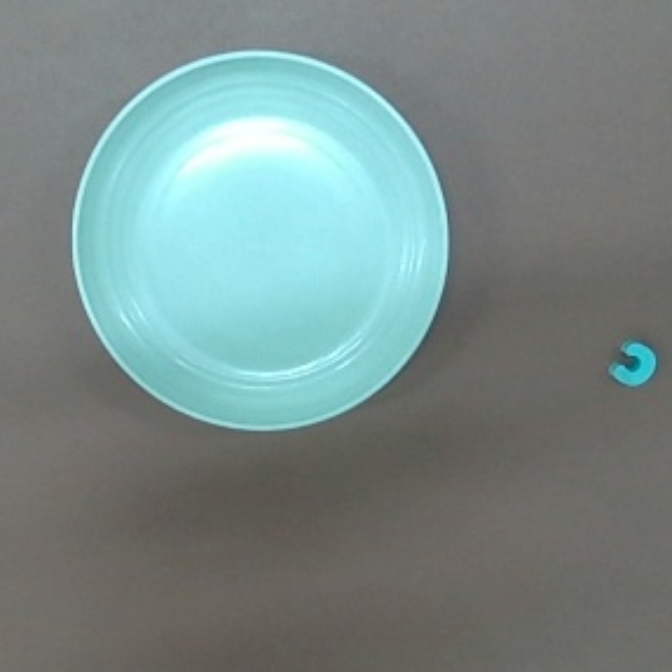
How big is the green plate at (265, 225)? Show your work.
Physical size ≈ 19.6 cm
Edges: (259, 52), (259, 429)
Size in the image = 429 − 52 = 377 px
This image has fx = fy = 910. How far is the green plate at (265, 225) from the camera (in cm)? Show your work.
Depth = focal length × physical size / size in the image = 910 × 19.6 / 377 = 47.3 cm
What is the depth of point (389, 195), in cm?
48.3
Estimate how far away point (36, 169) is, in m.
0.489
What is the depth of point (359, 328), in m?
0.505
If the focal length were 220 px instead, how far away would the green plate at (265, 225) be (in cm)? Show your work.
Depth = focal length × physical size / size in the image = 220 × 19.6 / 377 = 11.4 cm
